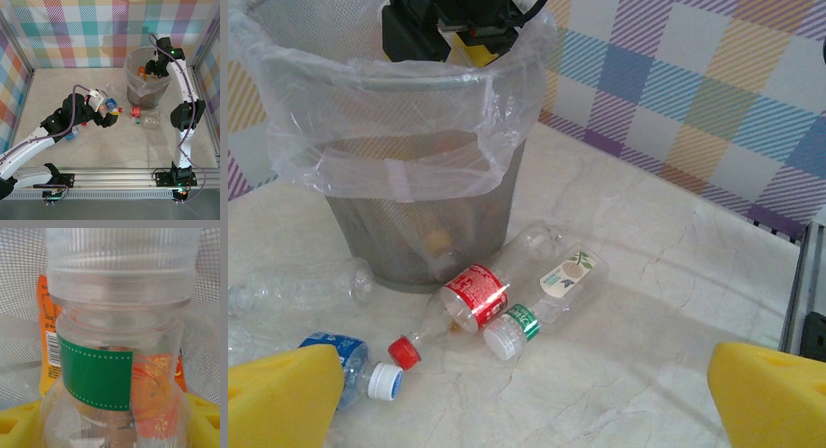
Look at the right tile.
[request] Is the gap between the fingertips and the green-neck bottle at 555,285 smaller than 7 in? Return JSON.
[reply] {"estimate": false}
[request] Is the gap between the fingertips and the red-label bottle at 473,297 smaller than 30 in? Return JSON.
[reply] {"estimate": true}
